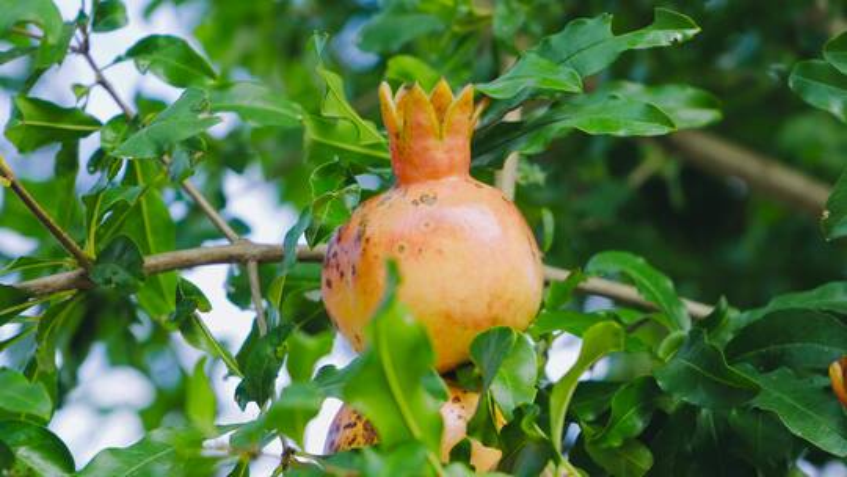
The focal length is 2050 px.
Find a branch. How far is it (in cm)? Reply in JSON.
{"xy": [311, 256], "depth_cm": 85.9}
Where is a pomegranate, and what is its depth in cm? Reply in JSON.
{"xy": [435, 234], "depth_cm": 71.6}
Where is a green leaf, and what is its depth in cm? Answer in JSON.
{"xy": [396, 377], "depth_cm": 62.0}
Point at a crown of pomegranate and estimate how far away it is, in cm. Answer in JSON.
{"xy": [428, 131], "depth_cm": 75.1}
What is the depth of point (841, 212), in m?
0.782
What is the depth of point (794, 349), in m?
0.806
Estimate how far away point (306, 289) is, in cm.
90.2
